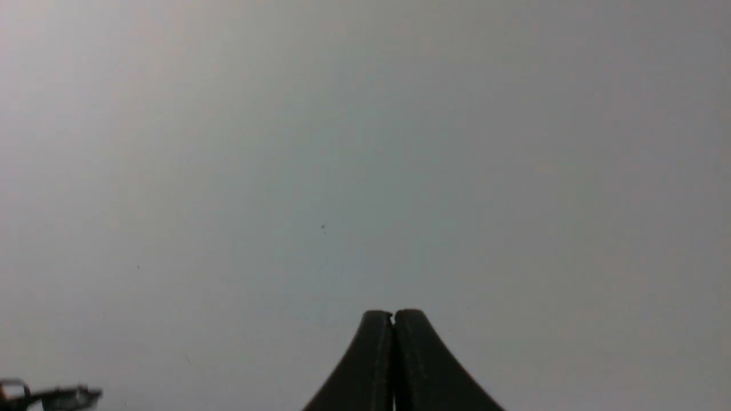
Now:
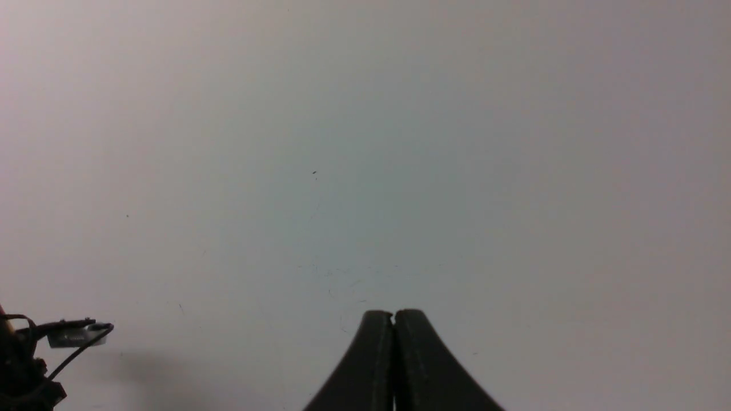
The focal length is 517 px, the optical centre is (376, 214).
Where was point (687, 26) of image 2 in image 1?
[684, 98]
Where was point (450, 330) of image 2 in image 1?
hidden
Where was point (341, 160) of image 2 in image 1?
[352, 220]
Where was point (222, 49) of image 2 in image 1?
[241, 116]
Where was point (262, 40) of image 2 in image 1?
[280, 108]
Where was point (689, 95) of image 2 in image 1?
[689, 163]
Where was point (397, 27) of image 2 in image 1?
[407, 97]
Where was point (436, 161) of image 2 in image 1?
[444, 223]
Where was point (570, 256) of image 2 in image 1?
[578, 318]
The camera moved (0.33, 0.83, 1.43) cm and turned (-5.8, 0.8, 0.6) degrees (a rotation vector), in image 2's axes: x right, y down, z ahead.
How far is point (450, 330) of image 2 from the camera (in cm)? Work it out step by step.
Same point in image 1: hidden, so can't triangulate
Depth by eye ~ 56.7 cm
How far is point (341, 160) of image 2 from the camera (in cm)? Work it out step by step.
Same point in image 1: (352, 220)
Lens distortion: small
Without the rotation = (352, 220) rotated by (5.8, -0.8, -0.6) degrees = (344, 168)
Shift in y = 168 - 160 = 8 px, too small to triangulate
Depth by eye ~ 56.4 cm
